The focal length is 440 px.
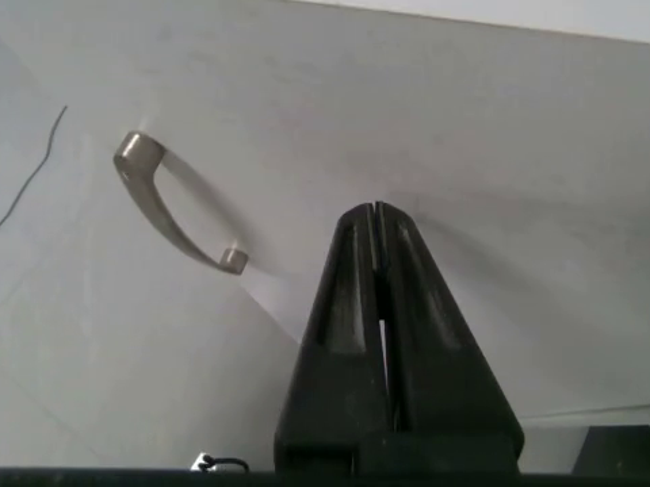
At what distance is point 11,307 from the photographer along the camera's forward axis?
93.0 centimetres

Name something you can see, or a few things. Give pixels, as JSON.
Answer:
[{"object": "metal handle", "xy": [153, 202]}]

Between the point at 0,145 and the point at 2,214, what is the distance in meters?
0.202

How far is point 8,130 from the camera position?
1106mm

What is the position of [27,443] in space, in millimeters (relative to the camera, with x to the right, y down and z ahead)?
(-550, 371, 835)

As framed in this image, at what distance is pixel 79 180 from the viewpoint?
3.278ft

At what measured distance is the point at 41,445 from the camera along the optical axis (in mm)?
828

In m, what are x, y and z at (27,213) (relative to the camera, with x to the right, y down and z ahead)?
(-0.657, -0.068, 0.996)

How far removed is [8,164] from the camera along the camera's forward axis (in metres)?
1.065

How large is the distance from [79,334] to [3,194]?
0.423 metres

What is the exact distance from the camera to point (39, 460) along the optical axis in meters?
0.827

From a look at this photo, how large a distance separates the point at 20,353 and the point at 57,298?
129mm

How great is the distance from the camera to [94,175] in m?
0.997

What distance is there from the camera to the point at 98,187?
38.65 inches
